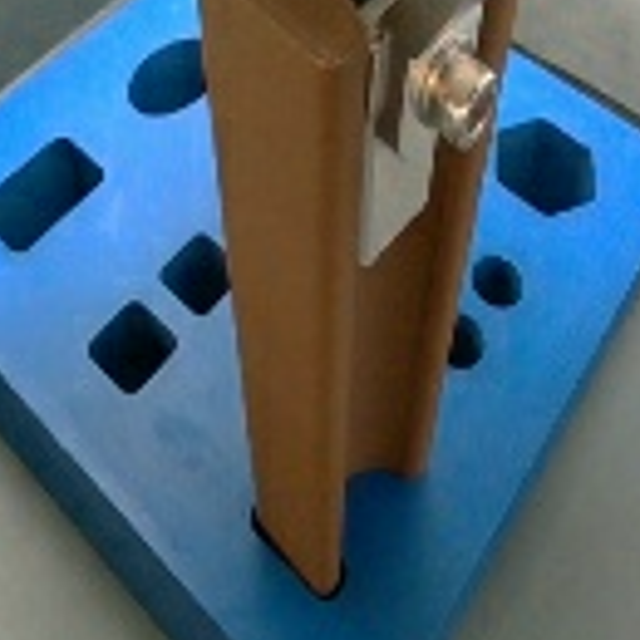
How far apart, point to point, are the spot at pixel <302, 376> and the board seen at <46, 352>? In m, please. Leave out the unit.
0.127
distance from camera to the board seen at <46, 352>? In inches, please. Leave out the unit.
9.9
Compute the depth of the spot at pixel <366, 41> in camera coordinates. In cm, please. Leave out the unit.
11.0
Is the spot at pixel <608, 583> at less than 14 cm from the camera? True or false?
False.
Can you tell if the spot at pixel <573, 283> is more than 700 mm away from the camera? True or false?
False.
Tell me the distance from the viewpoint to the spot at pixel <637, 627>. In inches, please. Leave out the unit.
10.7
